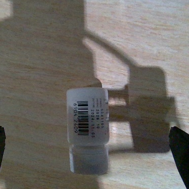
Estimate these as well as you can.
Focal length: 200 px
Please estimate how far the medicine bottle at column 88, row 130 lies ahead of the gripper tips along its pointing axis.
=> roughly 2.3 cm
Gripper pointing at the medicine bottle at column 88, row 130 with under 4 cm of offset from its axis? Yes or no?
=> yes
